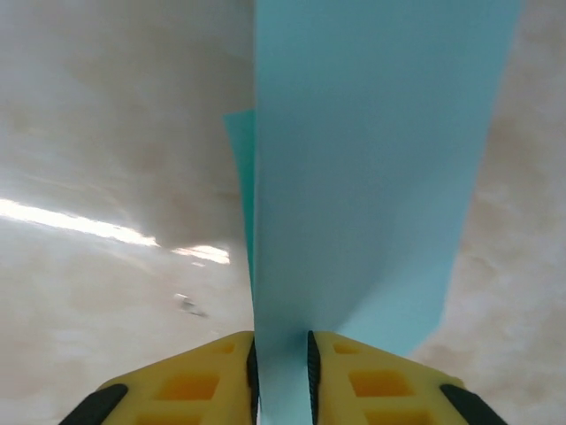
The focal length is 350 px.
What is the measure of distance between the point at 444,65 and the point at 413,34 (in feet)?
0.050

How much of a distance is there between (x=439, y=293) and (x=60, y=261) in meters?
0.146

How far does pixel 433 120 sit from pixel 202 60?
0.250 feet

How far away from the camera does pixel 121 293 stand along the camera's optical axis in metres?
0.116

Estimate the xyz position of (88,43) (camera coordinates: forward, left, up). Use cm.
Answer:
(8.5, 4.8, 4.2)

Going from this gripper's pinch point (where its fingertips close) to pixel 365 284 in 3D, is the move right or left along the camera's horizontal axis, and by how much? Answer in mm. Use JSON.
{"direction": "right", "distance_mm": 31}

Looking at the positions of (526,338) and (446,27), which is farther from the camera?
(526,338)

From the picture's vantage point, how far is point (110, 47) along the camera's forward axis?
86mm

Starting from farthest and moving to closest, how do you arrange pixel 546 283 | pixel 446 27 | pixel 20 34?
pixel 546 283 → pixel 446 27 → pixel 20 34

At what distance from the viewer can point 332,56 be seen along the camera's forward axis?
99 mm

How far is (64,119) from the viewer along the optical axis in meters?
0.090

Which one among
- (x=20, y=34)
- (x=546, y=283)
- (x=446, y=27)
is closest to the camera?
(x=20, y=34)

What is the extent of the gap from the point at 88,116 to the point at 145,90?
1.6cm

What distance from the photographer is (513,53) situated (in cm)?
11.2

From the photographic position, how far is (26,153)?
0.301ft

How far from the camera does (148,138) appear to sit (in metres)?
0.097

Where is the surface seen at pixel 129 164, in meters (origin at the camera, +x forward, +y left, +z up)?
(0.099, 0.044, 0.015)

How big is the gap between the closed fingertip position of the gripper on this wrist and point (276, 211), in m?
0.042

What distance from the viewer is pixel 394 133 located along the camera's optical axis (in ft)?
0.373

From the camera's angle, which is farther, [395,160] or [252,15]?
[395,160]

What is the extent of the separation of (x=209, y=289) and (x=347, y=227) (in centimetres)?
5.3

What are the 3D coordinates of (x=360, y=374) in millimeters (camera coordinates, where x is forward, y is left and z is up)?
(71, -16, -32)

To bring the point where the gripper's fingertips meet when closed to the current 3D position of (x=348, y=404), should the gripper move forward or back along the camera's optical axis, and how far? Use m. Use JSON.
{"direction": "back", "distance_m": 0.035}

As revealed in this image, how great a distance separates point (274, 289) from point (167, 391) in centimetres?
5.6

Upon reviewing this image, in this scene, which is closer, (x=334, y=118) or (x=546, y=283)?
(x=334, y=118)

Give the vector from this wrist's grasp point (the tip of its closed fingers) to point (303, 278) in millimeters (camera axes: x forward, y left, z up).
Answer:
(29, -7, 14)

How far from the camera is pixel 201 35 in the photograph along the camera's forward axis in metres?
0.090
